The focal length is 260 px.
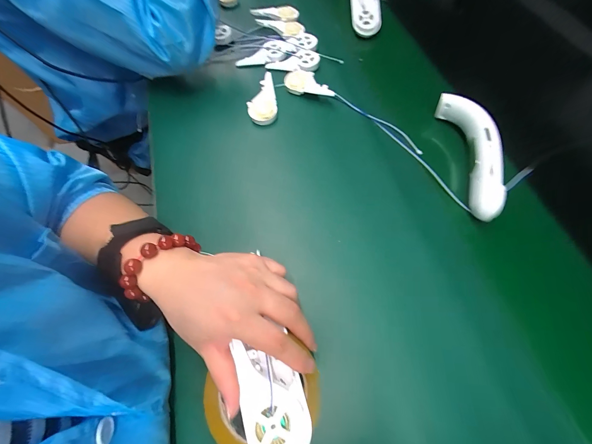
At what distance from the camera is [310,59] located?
46.1cm

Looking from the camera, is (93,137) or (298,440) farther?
(93,137)

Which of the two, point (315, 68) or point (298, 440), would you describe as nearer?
point (298, 440)

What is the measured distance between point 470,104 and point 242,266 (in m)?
0.386

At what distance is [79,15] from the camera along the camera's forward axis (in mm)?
362

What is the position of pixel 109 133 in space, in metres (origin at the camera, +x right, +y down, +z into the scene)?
(-0.437, -0.207, 0.596)

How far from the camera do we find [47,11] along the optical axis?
0.342 meters

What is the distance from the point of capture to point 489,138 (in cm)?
34.6

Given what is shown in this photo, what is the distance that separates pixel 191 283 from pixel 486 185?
366mm

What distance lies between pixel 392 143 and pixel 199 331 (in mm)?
360

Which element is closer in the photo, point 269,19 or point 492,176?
point 492,176

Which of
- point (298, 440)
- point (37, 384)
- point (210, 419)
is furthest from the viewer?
point (210, 419)

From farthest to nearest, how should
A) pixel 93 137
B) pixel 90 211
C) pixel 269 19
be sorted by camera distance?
pixel 93 137, pixel 269 19, pixel 90 211

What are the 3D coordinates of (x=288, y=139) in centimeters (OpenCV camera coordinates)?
(-1.4, -16.4, 50.8)

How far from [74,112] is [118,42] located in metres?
0.235

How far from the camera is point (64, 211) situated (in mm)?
267

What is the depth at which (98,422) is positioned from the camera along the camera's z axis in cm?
19.2

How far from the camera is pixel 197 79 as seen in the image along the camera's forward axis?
1.593ft

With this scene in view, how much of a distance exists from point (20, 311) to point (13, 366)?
0.147 feet

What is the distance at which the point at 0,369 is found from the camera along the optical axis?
0.134m

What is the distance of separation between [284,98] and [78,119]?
0.446 meters

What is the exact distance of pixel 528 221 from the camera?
327mm

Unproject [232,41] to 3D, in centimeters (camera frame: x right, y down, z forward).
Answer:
(-12.9, -36.2, 51.4)
